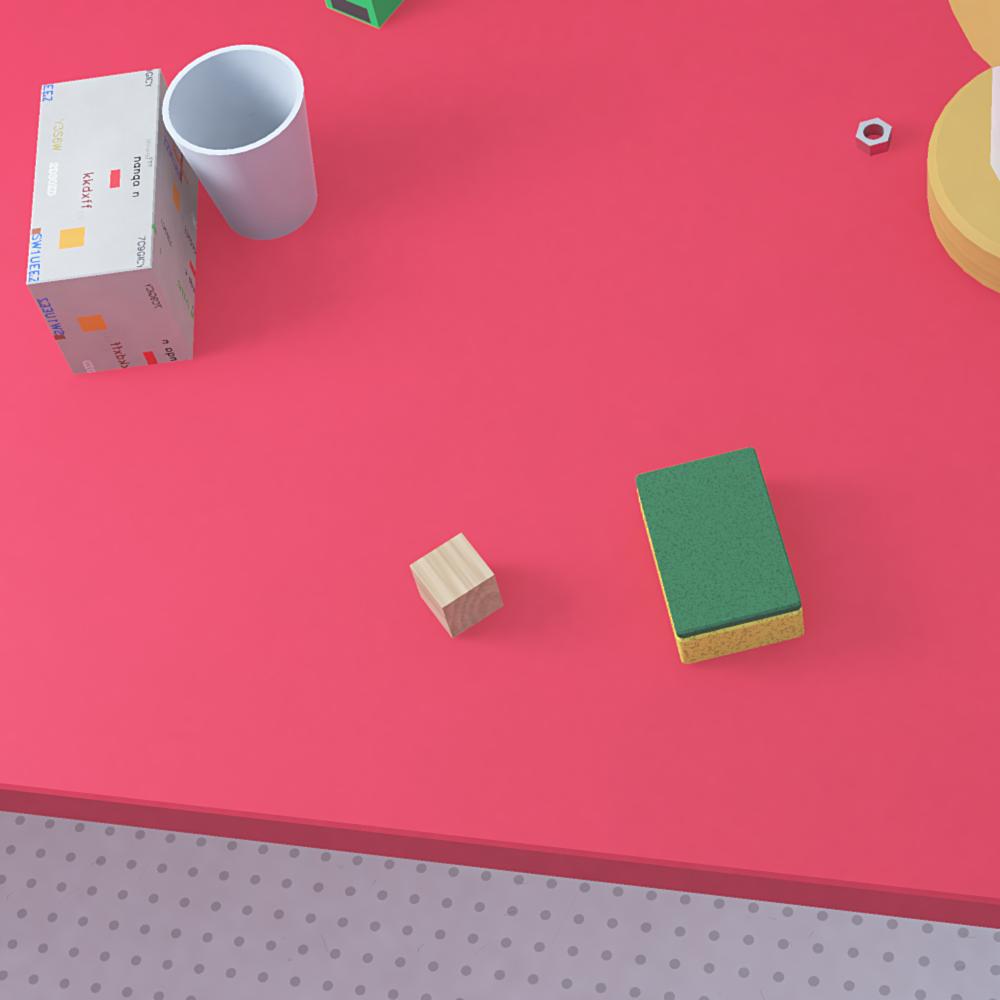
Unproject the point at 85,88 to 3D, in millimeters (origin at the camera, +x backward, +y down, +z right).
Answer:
(-1227, -208, -209)

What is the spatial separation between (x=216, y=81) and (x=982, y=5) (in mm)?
403

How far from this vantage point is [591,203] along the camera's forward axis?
1.24m

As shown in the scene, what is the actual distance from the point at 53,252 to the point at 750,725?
40.6cm

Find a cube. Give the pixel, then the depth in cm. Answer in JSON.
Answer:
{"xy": [457, 585], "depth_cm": 109.2}

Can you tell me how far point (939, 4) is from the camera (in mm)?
1271

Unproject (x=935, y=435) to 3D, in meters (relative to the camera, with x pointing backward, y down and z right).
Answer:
(-1.129, -0.030, 0.202)

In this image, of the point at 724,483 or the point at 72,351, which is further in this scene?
the point at 72,351

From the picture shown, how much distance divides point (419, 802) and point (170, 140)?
0.38m

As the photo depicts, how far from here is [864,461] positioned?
3.699 ft

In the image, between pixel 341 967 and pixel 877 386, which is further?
pixel 341 967

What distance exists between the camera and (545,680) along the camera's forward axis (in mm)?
1091

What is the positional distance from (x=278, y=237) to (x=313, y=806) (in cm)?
32.7

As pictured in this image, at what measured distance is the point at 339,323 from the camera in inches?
47.98

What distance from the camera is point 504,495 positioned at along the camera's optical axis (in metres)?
1.15

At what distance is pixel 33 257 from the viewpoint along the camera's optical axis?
1172 millimetres

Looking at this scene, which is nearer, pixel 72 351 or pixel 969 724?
pixel 969 724

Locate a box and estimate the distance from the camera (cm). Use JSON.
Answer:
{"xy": [113, 225], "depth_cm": 117.5}

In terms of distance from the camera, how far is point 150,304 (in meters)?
1.18
